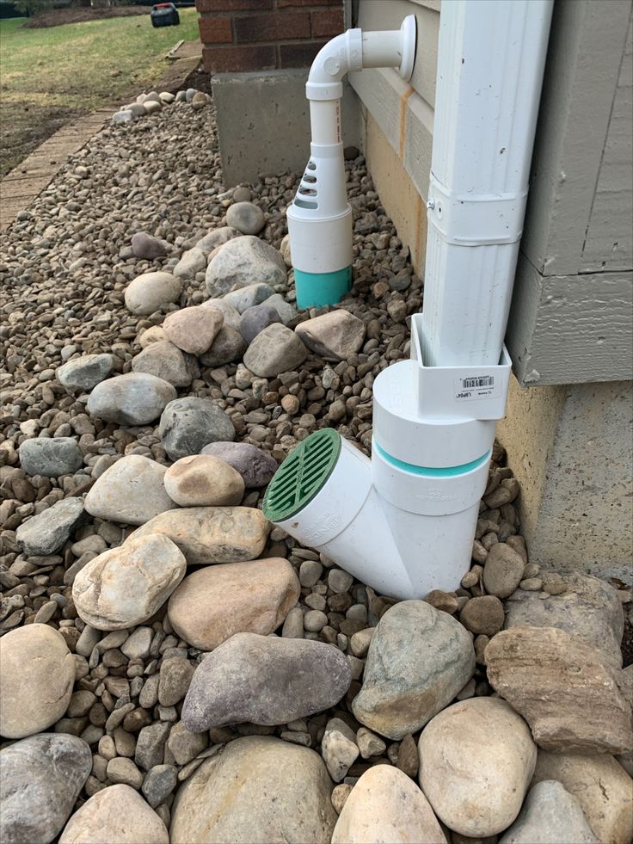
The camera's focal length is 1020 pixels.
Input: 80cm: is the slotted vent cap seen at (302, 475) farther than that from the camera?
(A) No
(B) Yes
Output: B
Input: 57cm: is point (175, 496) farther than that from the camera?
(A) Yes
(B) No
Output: A
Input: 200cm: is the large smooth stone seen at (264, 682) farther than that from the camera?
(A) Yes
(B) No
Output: B
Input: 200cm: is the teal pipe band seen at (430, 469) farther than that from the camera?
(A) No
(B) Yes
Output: A
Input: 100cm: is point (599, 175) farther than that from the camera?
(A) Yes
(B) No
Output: B
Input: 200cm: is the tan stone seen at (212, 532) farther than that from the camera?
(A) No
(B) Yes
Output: A
